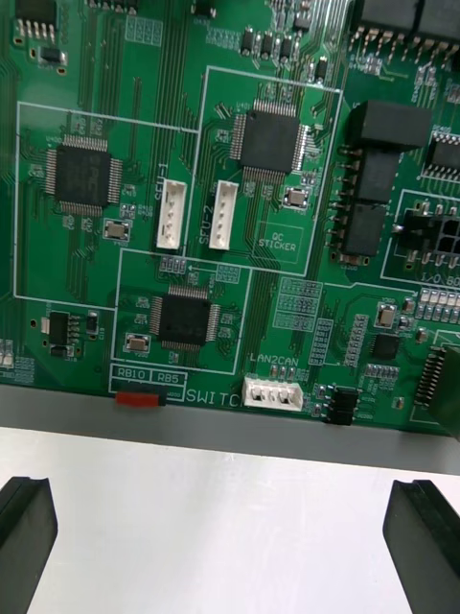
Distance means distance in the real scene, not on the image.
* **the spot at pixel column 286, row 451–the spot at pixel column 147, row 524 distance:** 0.15 m.
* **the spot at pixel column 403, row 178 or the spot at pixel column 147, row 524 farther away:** The spot at pixel column 147, row 524.
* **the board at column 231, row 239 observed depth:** 0.07 m.
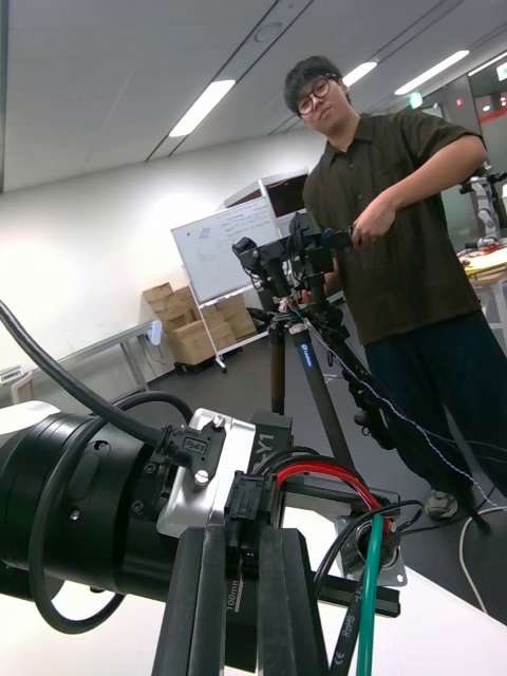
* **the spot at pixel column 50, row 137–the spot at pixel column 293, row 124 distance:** 3.33 m.
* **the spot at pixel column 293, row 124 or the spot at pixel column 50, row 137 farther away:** The spot at pixel column 293, row 124.
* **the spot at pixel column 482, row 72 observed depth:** 4.73 m.
